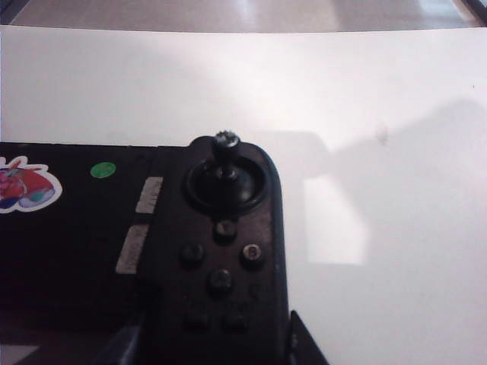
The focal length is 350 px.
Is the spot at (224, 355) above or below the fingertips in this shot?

below

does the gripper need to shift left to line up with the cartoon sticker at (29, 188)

yep

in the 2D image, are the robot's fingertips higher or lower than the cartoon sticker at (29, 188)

lower

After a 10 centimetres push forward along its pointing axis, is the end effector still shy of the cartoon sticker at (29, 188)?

nope

